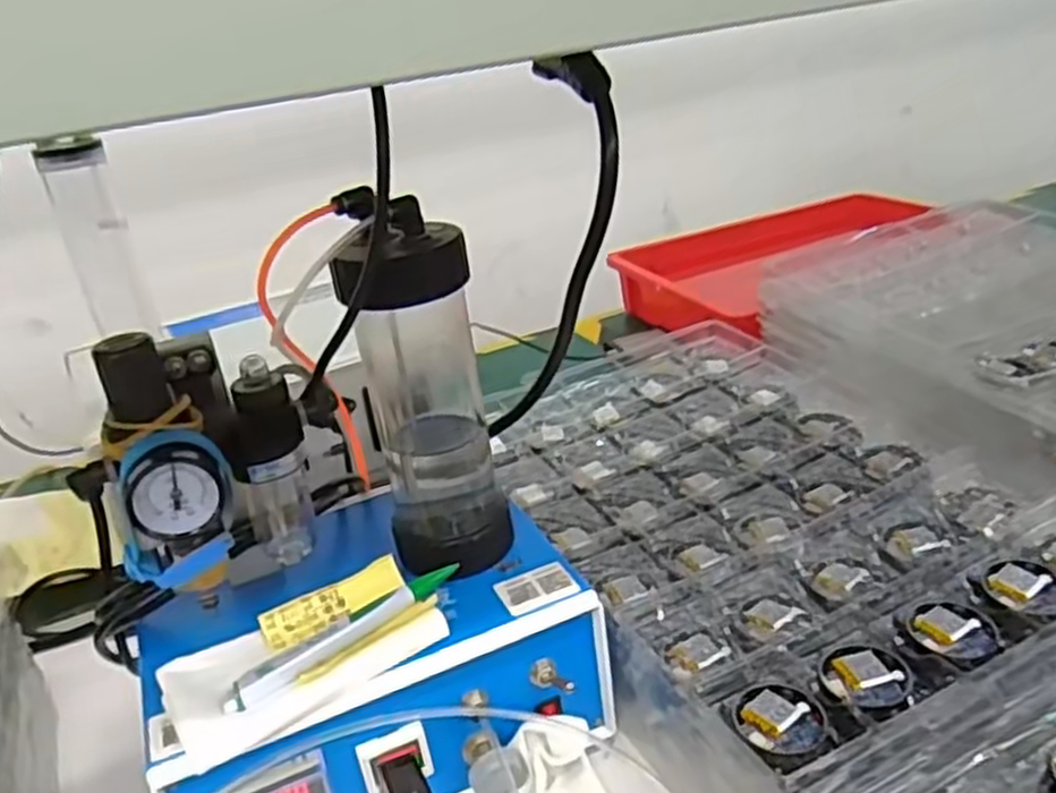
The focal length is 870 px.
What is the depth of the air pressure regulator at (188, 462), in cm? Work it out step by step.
Edge pixels: (202, 337), (202, 593)
True span ≈ 12.7 cm
Span in pixels = 593 − 337 = 256 px
Depth = focal length × true span ÷ span in pixels = 870 × 12.7 ÷ 256 = 43.2 cm
